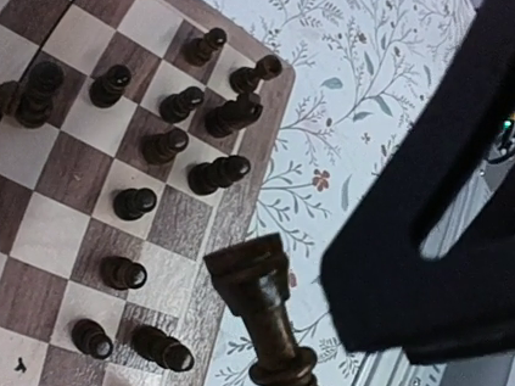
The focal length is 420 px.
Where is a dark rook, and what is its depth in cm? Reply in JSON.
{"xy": [210, 177], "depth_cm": 20.1}
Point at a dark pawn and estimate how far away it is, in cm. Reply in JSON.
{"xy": [106, 89], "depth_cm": 16.7}
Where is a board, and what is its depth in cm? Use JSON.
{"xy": [17, 225], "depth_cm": 15.1}
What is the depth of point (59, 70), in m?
0.13
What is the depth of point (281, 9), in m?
0.30
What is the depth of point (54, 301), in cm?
15.8
